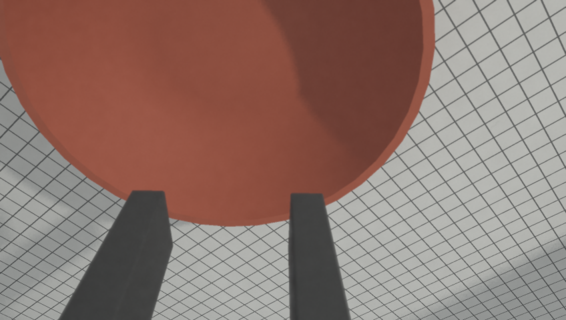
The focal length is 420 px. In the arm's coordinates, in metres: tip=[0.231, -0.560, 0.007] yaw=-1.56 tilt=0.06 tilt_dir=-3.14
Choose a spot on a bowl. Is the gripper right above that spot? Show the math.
Bowl: at (221, 95)
Spot straight below the gripper: (246, 94)
Offset right in the image ≈ -0.009 m
Offset up in the image ≈ 0.000 m
Image right, in the arm's axes = (cos(yaw), sin(yaw)) = (cos(-1.56), sin(-1.56)) = (0.011, -1.000)
Image up, in the arm's axes = (-sin(yaw), cos(yaw)) = (1.000, 0.011)
Move = offset right × image right + offset up × image up = -0.009 × (0.011, -1.000) + 0.000 × (1.000, 0.011) = (0.000, 0.009) m
Goal = tip + move = (0.231, -0.560) + (0.000, 0.009) = (0.231, -0.551) m
Distance to move = √(0.000² + 0.009²) = 0.009 m
Lined up (within 0.02 m)? 0.009 < 0.02, so yes
